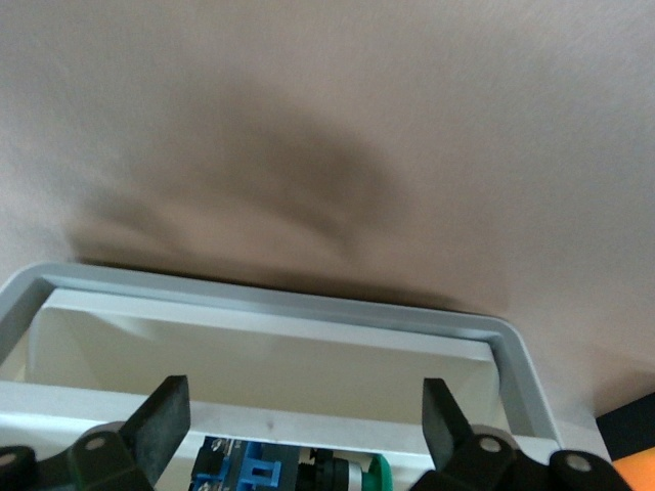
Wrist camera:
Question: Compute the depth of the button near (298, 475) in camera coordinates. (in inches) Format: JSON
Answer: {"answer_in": 6.5}

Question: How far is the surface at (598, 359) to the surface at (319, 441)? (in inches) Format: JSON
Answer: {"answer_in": 8.2}

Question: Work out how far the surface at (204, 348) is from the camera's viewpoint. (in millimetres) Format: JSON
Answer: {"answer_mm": 232}

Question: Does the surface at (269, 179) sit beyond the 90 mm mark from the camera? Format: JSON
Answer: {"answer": true}

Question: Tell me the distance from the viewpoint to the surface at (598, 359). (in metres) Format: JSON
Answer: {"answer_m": 0.260}

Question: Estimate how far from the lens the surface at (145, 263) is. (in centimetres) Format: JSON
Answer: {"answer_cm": 23.0}

